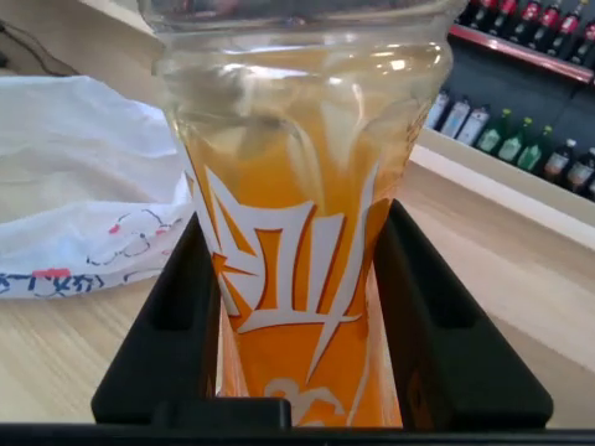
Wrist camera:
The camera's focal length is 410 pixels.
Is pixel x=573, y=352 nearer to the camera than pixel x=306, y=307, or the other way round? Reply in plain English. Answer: That would be pixel x=306, y=307.
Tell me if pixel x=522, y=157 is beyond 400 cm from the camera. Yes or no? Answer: No.
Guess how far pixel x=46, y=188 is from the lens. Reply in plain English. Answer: Depth: 41.2 cm.
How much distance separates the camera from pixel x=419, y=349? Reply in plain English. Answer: Approximately 8.2 cm.
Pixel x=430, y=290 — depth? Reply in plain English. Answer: Pixel x=430, y=290 sits about 9.1 cm away.
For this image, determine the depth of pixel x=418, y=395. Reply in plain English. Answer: I'd say 8.1 cm.
